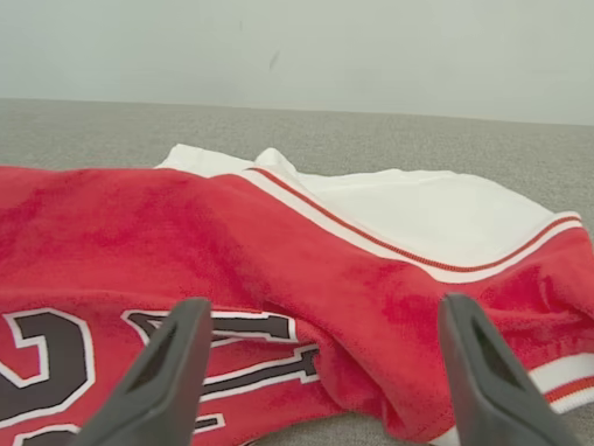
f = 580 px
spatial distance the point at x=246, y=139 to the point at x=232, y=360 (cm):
22.8
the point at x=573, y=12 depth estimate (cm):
56.4
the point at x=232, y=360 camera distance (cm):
20.1
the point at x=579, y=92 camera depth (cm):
59.4
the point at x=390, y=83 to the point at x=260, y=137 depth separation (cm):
21.7
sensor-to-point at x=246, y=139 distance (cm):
40.3
